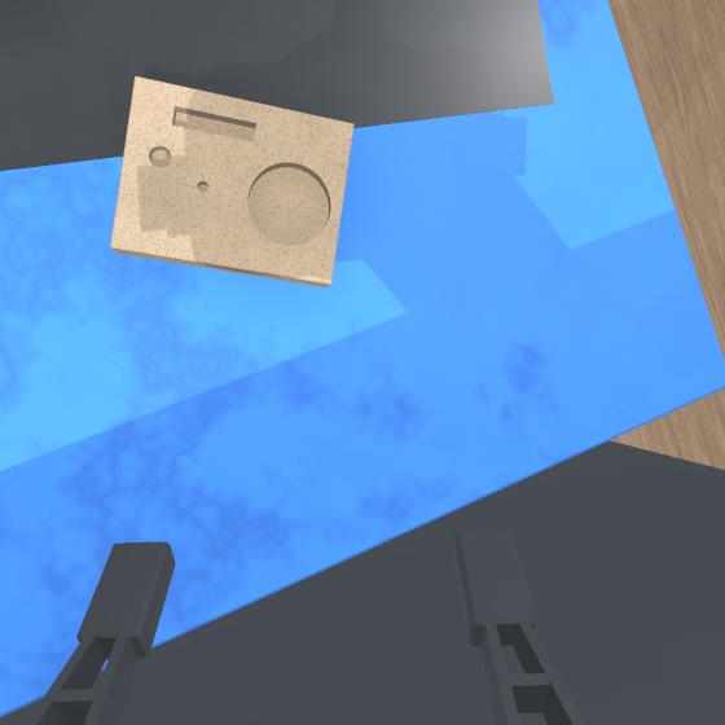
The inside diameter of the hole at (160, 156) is 0.9 centimeters.
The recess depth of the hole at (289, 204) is 0.7 centimeters.
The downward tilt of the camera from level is 79°.
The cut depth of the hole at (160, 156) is 0.5 centimeters.
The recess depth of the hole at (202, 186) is 0.4 centimeters.
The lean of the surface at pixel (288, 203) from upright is 90°.
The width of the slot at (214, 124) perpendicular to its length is 0.8 centimeters.
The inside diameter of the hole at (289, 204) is 3.7 centimeters.
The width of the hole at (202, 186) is 0.5 centimeters.
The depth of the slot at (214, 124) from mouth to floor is 0.7 centimeters.
